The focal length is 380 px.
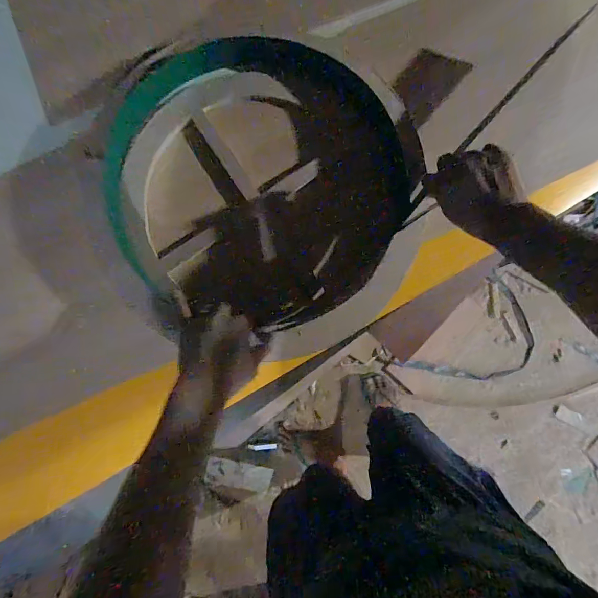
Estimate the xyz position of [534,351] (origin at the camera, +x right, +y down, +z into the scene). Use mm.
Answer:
(838, 187, 1353)

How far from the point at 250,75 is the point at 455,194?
14.26 inches

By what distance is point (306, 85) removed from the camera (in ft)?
1.89

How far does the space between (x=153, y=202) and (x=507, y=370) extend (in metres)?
1.31

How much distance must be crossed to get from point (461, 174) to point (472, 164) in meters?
0.02

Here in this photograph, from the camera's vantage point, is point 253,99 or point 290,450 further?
point 290,450

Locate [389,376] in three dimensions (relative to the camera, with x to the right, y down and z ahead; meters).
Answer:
(0.318, 0.273, 1.332)

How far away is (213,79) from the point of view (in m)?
0.59

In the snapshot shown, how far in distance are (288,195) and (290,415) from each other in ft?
3.08

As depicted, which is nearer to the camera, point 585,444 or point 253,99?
point 253,99

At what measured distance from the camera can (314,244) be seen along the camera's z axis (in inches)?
23.03

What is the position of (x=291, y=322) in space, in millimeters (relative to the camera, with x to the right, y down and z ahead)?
(-11, 34, 551)

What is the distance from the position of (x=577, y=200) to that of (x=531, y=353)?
867 millimetres

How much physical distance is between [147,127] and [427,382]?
3.852ft

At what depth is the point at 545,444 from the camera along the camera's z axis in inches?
52.99

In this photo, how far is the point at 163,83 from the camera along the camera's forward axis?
581 mm

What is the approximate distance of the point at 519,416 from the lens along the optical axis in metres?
1.35

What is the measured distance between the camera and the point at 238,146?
0.59 m

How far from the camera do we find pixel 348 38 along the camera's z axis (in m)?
0.61

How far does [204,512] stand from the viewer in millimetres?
1281

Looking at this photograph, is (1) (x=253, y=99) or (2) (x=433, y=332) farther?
(2) (x=433, y=332)
